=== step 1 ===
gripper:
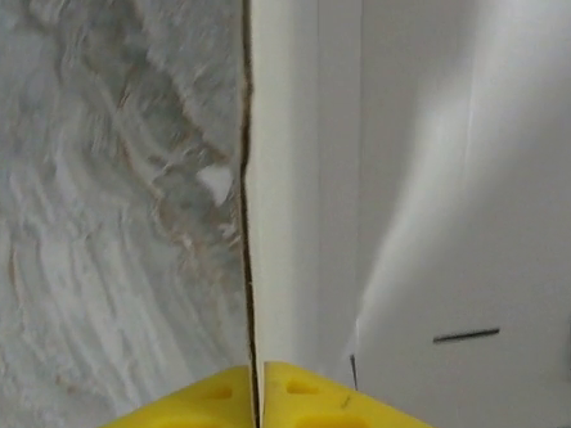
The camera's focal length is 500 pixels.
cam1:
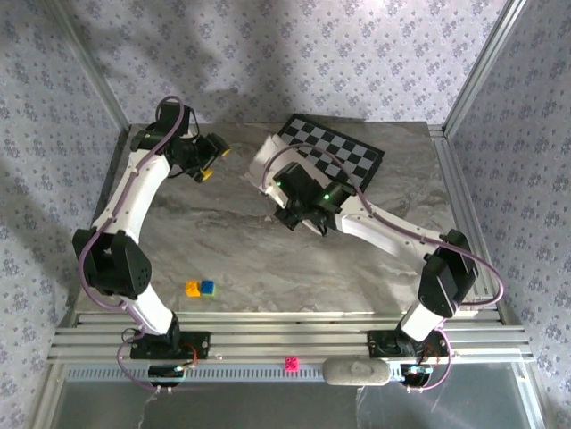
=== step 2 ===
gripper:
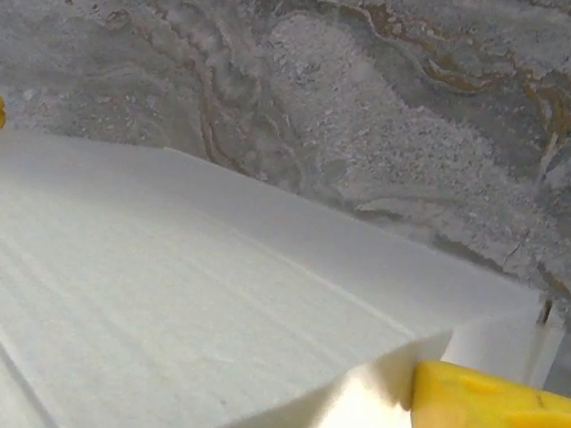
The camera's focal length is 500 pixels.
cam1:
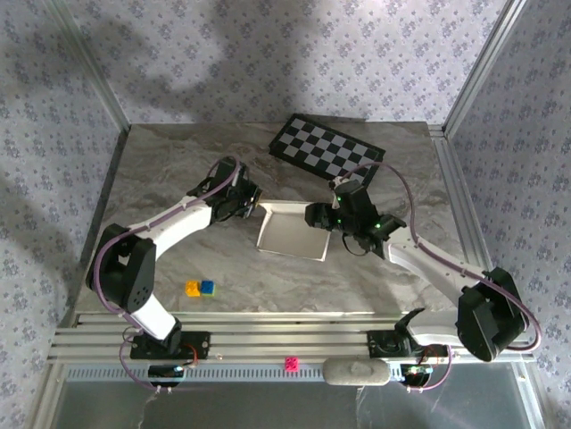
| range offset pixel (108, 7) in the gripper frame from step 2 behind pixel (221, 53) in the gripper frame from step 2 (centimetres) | 5 |
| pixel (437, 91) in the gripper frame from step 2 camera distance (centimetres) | 25 |
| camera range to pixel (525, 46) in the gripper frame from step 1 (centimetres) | 24 |
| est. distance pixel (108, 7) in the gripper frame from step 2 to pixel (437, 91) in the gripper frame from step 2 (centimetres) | 25 |
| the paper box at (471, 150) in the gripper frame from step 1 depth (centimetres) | 25 |
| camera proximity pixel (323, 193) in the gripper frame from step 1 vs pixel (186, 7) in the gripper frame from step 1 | pixel (323, 193) in the gripper frame from step 1 |
